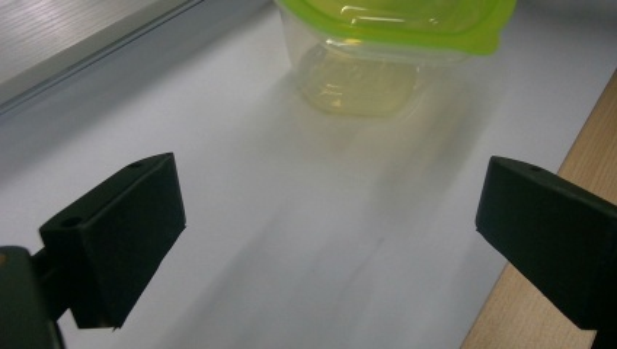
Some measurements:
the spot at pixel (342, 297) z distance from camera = 5 in.
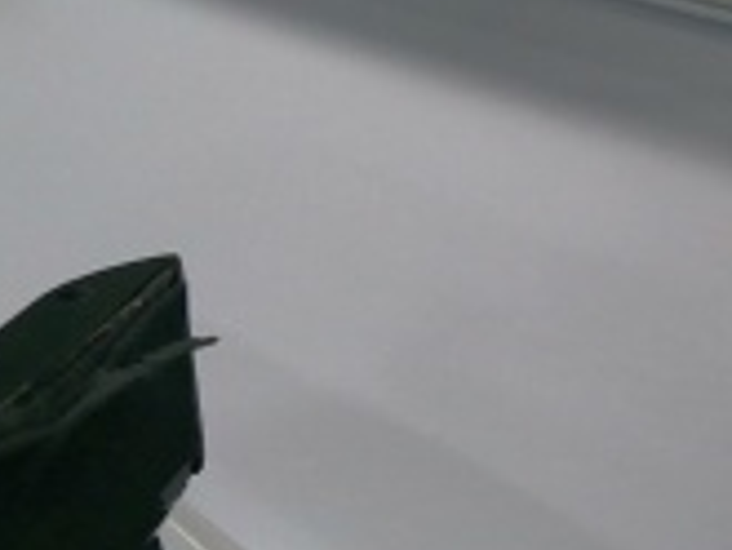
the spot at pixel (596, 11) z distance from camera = 10 in.
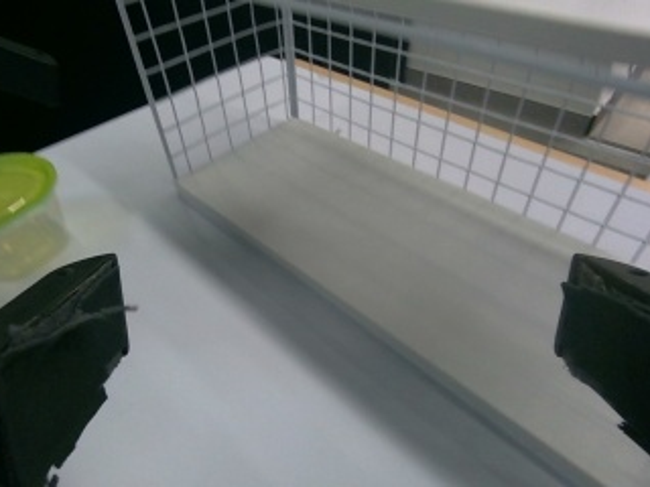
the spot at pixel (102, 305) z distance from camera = 3 in.
